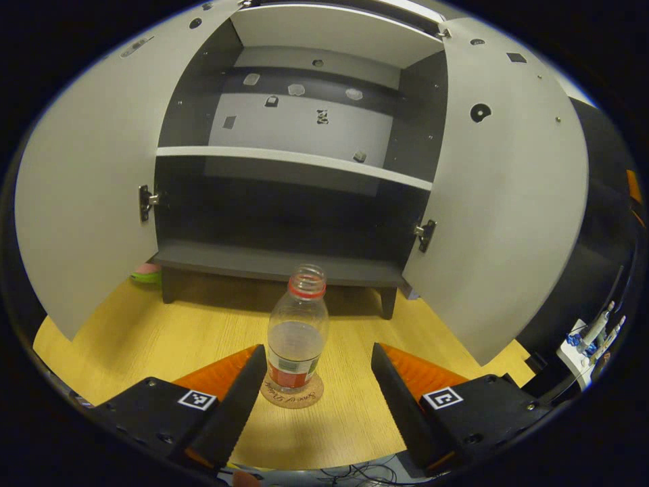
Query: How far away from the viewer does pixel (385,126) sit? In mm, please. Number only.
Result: 524
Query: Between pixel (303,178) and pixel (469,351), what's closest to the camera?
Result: pixel (469,351)
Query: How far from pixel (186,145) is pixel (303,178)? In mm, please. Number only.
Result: 313
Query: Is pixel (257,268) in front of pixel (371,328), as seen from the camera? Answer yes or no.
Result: Yes.
